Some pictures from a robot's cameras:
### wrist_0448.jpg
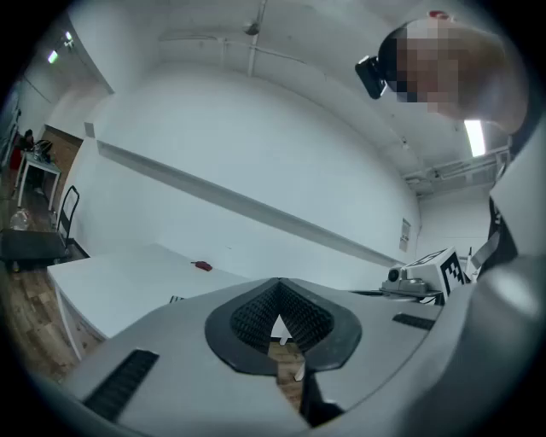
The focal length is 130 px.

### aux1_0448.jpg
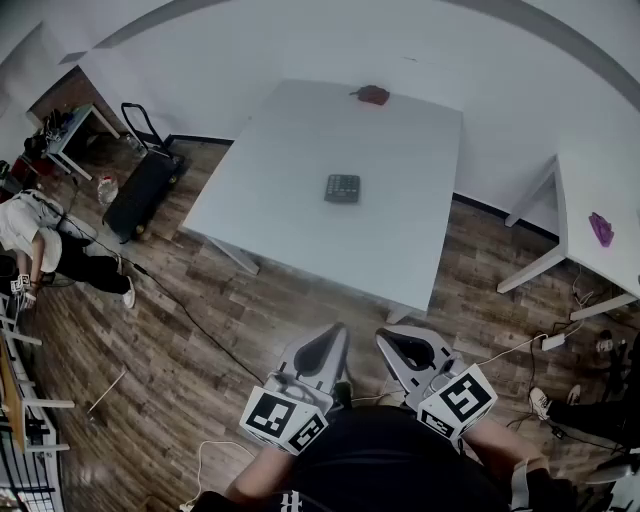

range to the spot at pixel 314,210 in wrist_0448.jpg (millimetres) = 1096
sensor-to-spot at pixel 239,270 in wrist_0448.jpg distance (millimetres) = 1070
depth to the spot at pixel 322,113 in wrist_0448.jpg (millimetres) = 1101
